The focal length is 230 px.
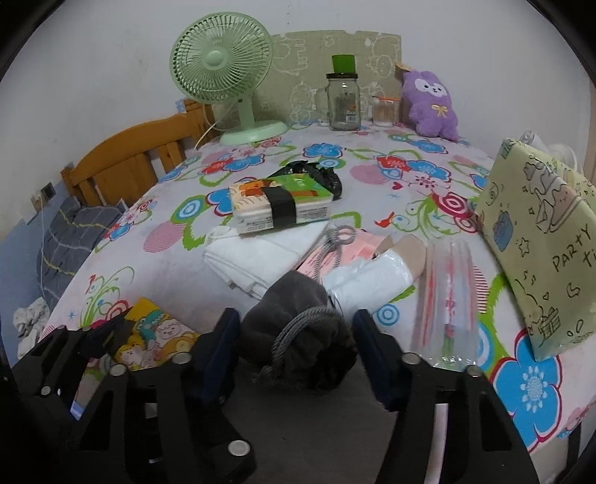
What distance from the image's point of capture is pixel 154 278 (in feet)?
0.60

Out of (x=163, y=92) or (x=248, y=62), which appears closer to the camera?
(x=248, y=62)

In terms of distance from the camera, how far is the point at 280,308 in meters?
0.11

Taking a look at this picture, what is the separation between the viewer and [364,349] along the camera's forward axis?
0.09 metres

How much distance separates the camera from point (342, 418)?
9.3cm

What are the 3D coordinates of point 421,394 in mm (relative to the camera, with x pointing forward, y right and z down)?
(53, 38, 42)

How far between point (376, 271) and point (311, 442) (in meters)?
0.10

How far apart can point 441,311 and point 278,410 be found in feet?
0.34

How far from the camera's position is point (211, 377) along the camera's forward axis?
0.232ft

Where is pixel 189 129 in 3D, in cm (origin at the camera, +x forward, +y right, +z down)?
(56.9, -32.5, -38.5)

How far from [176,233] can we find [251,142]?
0.32 m

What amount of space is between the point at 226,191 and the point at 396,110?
1.769ft

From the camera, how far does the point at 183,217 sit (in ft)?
0.84

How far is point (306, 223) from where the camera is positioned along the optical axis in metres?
0.17

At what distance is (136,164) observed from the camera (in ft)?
2.15

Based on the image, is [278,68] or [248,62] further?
[278,68]

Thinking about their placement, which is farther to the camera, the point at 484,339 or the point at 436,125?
the point at 436,125
